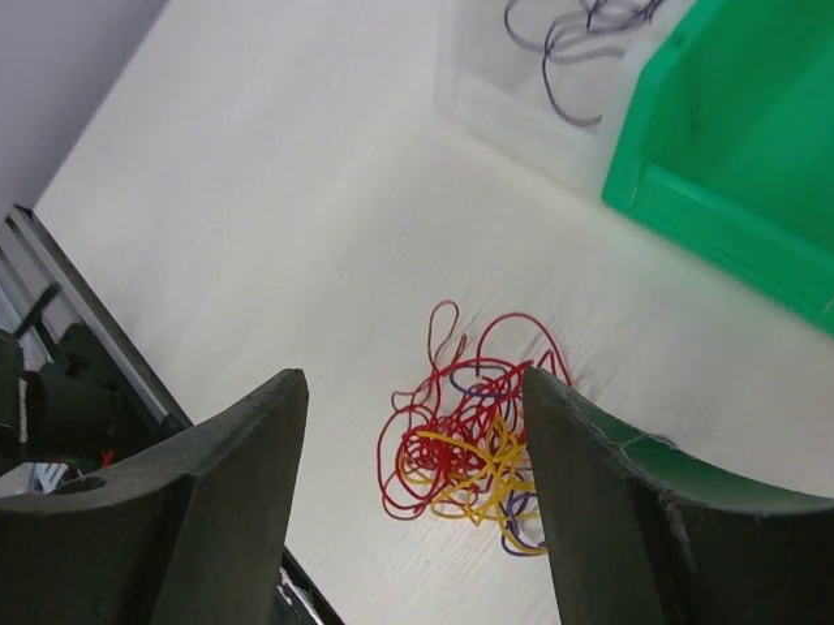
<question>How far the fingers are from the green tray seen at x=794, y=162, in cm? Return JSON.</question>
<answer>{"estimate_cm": 22.9}</answer>
